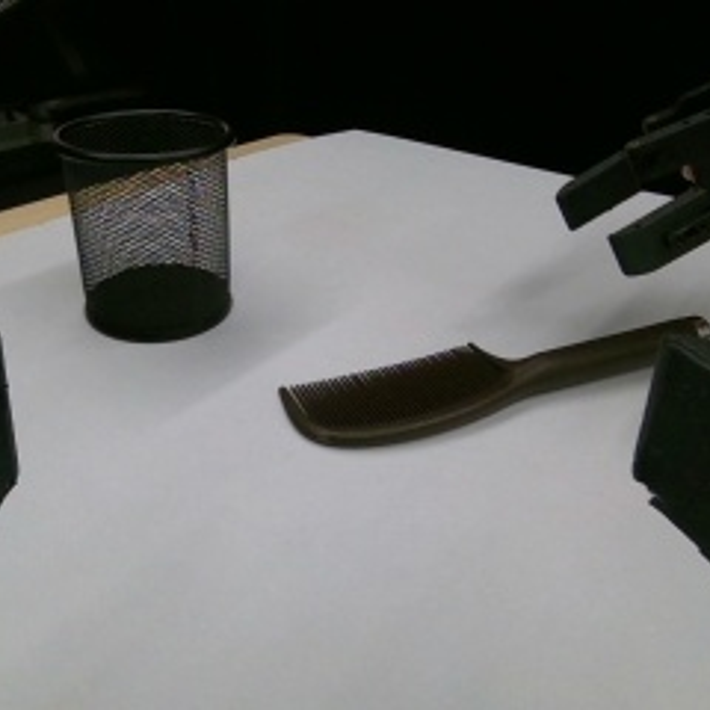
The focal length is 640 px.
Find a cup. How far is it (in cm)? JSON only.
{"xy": [143, 170], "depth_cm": 28.6}
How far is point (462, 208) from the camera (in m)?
0.516
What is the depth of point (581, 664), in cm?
19.2
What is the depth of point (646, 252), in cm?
27.9
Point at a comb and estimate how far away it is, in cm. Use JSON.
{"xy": [406, 400], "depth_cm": 29.1}
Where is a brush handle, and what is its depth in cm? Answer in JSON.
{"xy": [607, 356], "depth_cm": 31.2}
